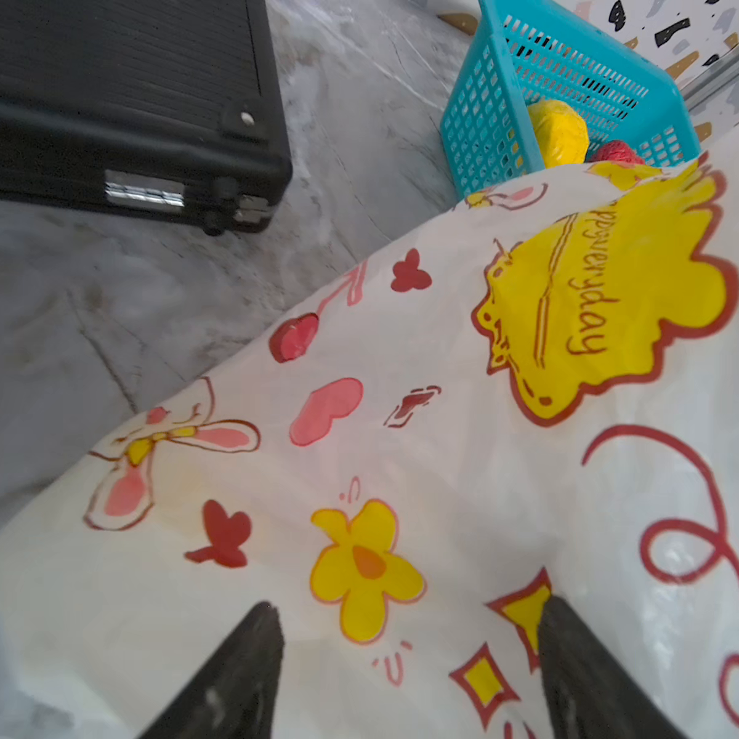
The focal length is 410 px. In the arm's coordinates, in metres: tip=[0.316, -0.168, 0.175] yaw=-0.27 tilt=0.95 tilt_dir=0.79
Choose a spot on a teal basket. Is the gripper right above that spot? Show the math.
Teal basket: at (539, 55)
Where the gripper would land: (243, 570)
Gap right in the picture ≈ 0.180 m
Gap up in the picture ≈ 0.392 m
Picture right, in the arm's axes = (cos(yaw), sin(yaw)) = (cos(-0.27), sin(-0.27)) = (0.964, -0.267)
Picture up, in the arm's axes = (-sin(yaw), cos(yaw)) = (0.267, 0.964)
Move = gap right · picture right + gap up · picture up = 0.180 · (0.964, -0.267) + 0.392 · (0.267, 0.964) = (0.278, 0.330) m
Goal = tip + move = (0.316, -0.168) + (0.278, 0.330) = (0.594, 0.162) m
Length of the move = √(0.278² + 0.330²) = 0.431 m
Lined up (within 0.02 m)? 0.431 ≥ 0.02, so no
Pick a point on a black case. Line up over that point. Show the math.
Black case: at (112, 106)
Where the gripper would land: (243, 570)
Gap right in the picture ≈ -0.091 m
Gap up in the picture ≈ 0.180 m
Picture right, in the arm's axes = (cos(yaw), sin(yaw)) = (cos(-0.27), sin(-0.27)) = (0.964, -0.267)
Picture up, in the arm's axes = (-sin(yaw), cos(yaw)) = (0.267, 0.964)
Move = gap right · picture right + gap up · picture up = -0.091 · (0.964, -0.267) + 0.180 · (0.267, 0.964) = (-0.040, 0.198) m
Goal = tip + move = (0.316, -0.168) + (-0.040, 0.198) = (0.276, 0.030) m
Length of the move = √((-0.040)² + 0.198²) = 0.202 m
Already lined up (within 0.02 m)? 0.202 ≥ 0.02, so no
